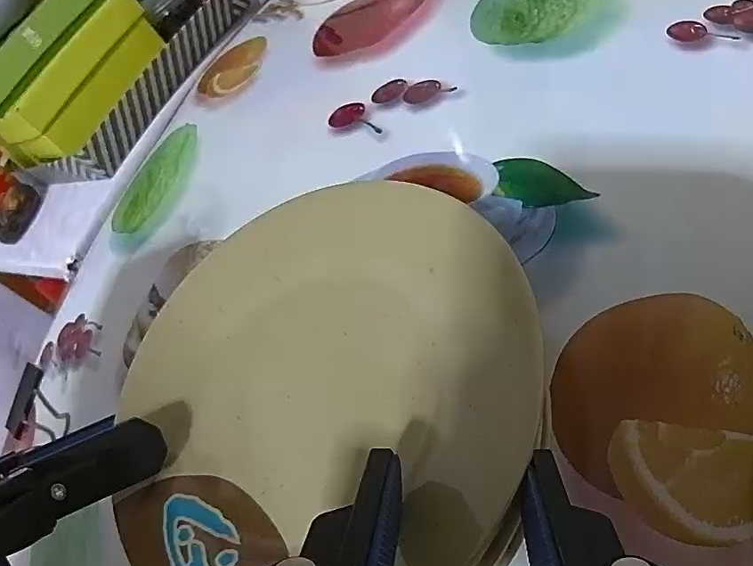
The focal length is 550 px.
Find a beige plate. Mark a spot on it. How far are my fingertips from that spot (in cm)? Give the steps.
Where the fingertips would meet: at (458, 476), depth ≈ 12.9 cm
Beige plate: at (363, 317), depth ≈ 15.7 cm
Forward = object depth - fingertip depth = 15.7 - 12.9 = 2.8 cm
Right of the fingertips ≈ -2.7 cm
Down from the fingertips ≈ -3.9 cm
Total distance = √(forward² + right² + down²) = √(2.8² + (-2.7)² + (-3.9)²) = 5.5 cm
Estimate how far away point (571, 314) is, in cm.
17.1
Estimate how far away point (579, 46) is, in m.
0.231
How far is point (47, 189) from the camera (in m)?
0.443
